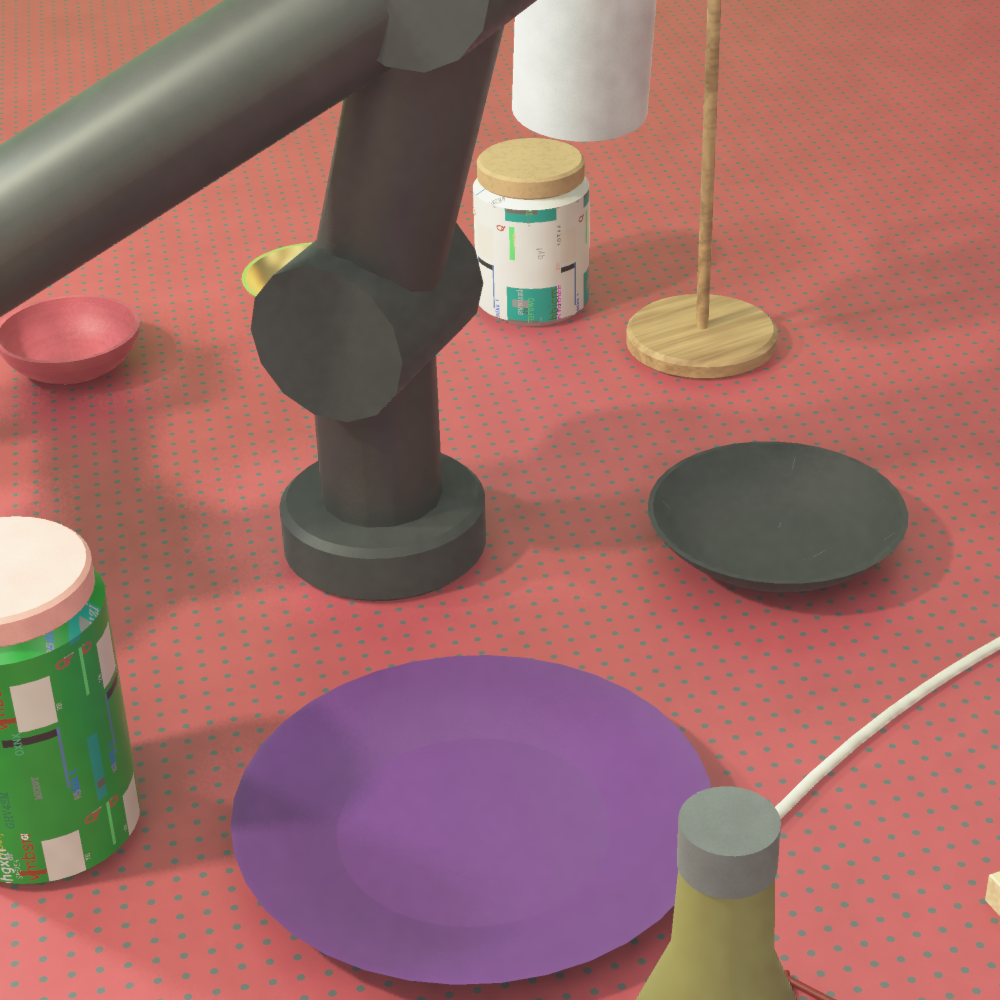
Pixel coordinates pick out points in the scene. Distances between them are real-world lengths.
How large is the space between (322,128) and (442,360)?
0.420m

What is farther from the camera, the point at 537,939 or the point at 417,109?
the point at 417,109

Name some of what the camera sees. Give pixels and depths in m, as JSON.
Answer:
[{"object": "jar", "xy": [532, 231], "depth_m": 1.275}, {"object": "plate", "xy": [467, 819], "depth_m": 0.904}]

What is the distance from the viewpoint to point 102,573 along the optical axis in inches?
42.74

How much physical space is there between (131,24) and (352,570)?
3.237 feet

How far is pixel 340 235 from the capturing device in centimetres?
96.3

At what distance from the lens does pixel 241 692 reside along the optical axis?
0.993 m

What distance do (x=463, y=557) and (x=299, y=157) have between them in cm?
61.3

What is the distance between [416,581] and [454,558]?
0.082 ft

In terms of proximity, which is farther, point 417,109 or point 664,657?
point 664,657

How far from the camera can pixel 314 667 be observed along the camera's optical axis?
100.9cm

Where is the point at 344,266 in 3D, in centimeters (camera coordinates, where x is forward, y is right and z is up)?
(96.1, -7.7, 11.6)

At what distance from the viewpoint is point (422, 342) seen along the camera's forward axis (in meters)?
0.984

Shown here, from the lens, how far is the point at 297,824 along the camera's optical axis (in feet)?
2.933

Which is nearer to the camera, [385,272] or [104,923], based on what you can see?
[104,923]

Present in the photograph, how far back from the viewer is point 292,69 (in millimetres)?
873

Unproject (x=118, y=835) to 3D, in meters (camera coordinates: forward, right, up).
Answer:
(0.887, -0.175, -0.154)

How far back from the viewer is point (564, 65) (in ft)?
3.482
